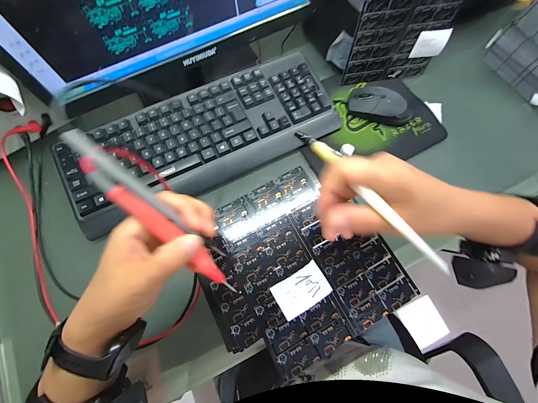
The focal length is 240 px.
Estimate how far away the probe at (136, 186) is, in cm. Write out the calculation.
Endpoints: (67, 130), (185, 232)
True size ≈ 12.3 cm
Apparent size = sqrt((185 - 67)^2 + (232 - 130)^2) = 156 px
Distance = focal length * true size / apparent size = 240 * 12.3 / 156 = 18.9 cm
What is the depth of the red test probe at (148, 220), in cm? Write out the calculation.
Endpoints: (79, 159), (235, 290)
True size ≈ 16.3 cm
Apparent size = sqrt((235 - 79)^2 + (290 - 159)^2) = 204 px
Distance = focal length * true size / apparent size = 240 * 16.3 / 204 = 19.2 cm
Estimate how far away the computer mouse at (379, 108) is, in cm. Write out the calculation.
Endpoints: (348, 98), (412, 114)
True size ≈ 11.7 cm
Apparent size = sqrt((412 - 348)^2 + (114 - 98)^2) = 66 px
Distance = focal length * true size / apparent size = 240 * 11.7 / 66 = 42.5 cm
